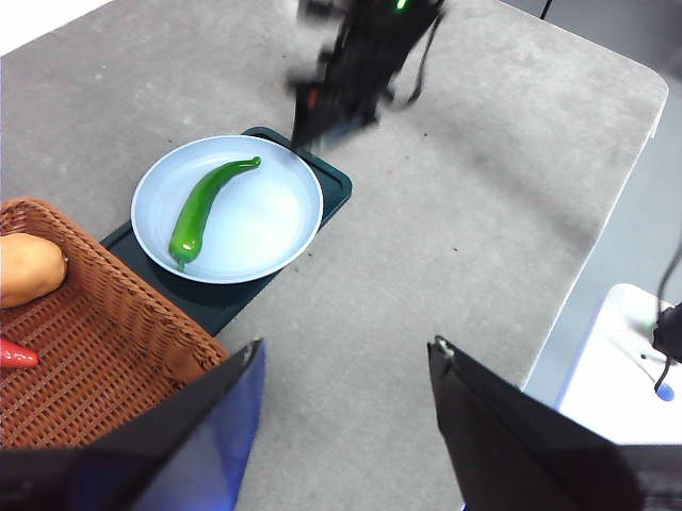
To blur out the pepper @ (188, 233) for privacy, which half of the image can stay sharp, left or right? right
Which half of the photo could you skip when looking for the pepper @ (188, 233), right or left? right
